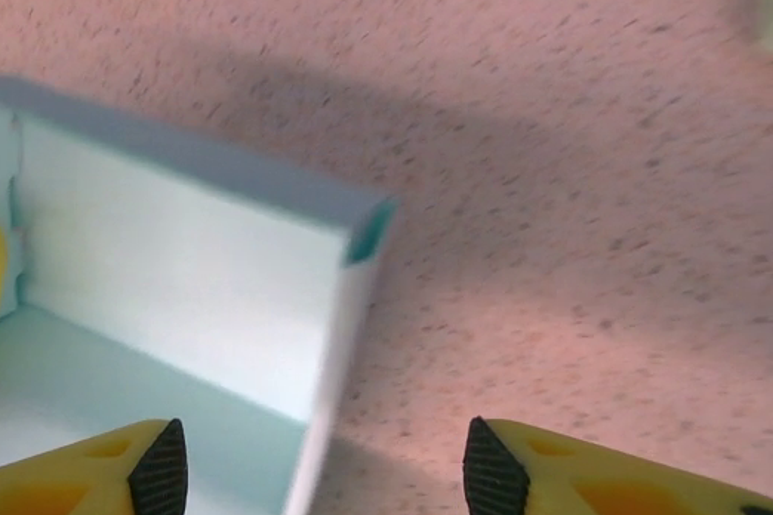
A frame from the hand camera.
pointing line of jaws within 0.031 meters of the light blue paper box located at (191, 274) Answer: No
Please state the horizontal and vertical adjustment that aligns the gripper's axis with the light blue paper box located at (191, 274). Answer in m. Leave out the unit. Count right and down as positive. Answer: [-0.047, 0.034]
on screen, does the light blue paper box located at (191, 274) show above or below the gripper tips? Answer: Above
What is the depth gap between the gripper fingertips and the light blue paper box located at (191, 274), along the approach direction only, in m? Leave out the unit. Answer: 0.113
